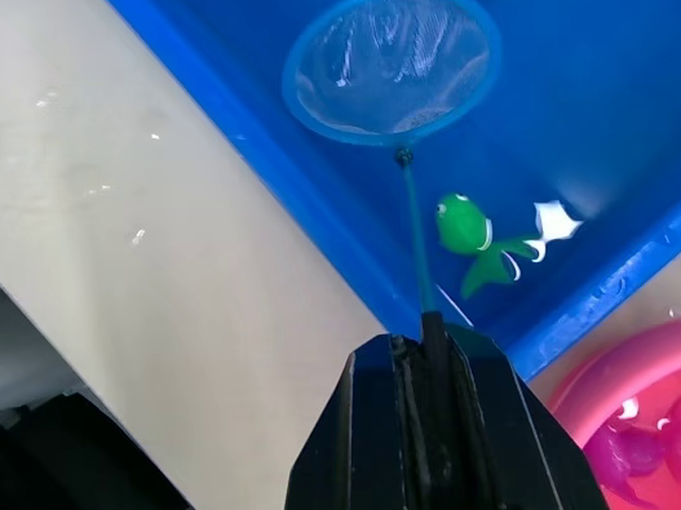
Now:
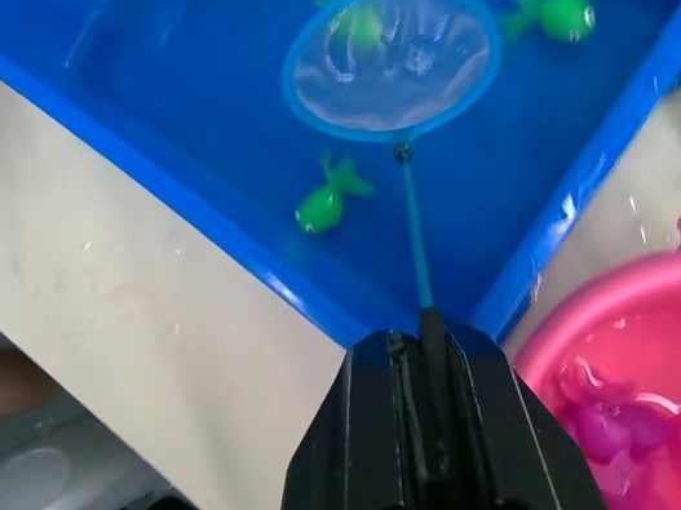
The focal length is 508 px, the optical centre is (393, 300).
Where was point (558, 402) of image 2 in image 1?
hidden
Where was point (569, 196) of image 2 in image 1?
moved
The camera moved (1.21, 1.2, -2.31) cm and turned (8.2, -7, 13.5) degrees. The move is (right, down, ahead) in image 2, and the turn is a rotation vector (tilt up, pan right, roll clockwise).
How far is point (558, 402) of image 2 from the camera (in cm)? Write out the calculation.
Match in image 1: hidden, so can't triangulate
Depth: about 19.0 cm
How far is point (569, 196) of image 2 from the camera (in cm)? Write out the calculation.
Match in image 1: it moved, so can't triangulate
Depth: about 14.3 cm
